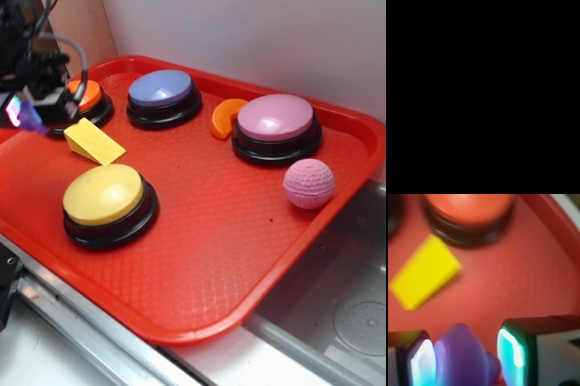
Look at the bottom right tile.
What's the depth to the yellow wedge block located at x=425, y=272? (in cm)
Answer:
About 10 cm.
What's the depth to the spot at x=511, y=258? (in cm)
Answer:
About 13 cm.
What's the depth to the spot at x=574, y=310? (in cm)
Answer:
About 14 cm.
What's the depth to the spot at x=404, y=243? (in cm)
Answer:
About 12 cm.
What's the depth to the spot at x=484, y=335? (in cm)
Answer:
About 12 cm.
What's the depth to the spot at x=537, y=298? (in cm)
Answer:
About 13 cm.
